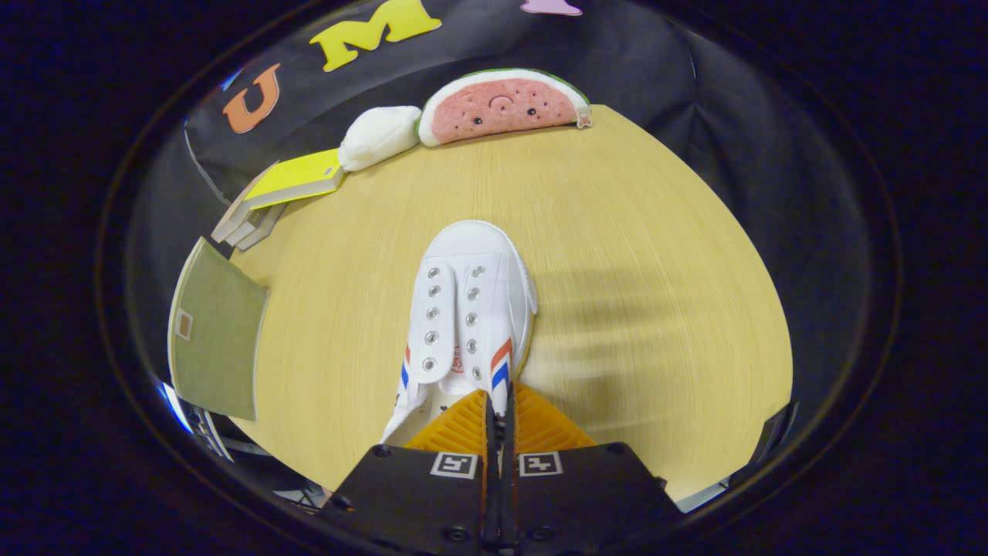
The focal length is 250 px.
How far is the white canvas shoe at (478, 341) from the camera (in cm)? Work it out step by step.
True size ≈ 7.5 cm
Edge pixels: (409, 327), (526, 352)
Size in pixels = √((526 - 409)² + (352 - 327)²) = 120 px
Distance = focal length × true size / size in pixels = 250 × 7.5 / 120 = 15.6 cm
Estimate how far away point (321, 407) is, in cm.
17.8
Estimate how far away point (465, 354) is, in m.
0.14
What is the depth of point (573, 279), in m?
0.19
